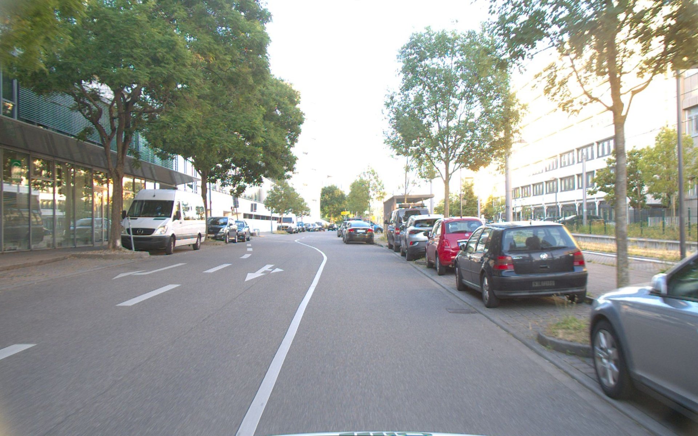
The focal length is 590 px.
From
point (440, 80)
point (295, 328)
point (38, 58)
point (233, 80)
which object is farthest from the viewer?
point (233, 80)

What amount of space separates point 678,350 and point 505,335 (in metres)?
3.92

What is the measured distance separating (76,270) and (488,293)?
37.2ft

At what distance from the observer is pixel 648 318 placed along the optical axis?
4.55 m

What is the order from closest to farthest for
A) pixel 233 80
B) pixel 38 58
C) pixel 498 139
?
pixel 38 58 < pixel 498 139 < pixel 233 80

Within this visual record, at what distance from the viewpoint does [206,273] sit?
15519 mm

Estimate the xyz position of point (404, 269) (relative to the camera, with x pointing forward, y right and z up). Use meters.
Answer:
(18.17, 1.55, -1.62)

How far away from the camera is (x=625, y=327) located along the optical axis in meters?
4.83

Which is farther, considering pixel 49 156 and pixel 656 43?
pixel 49 156

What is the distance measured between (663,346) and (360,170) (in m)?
57.0

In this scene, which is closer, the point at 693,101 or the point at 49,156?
the point at 49,156

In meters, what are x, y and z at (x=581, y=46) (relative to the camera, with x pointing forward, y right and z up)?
(6.41, 2.47, 1.75)

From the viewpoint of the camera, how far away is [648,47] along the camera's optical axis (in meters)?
6.40

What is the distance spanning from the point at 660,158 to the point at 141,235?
30.5 meters

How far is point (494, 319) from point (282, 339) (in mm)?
3550

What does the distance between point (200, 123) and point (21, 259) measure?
7.07 m

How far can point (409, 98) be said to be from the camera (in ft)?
66.5

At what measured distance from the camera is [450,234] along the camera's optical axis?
1603 centimetres

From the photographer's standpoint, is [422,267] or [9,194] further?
[9,194]

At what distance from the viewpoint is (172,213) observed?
24.0 meters

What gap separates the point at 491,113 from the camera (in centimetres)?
1815

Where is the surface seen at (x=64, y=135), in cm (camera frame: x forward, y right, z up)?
(2496, -1232, 321)

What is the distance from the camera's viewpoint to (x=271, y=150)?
30.7 m
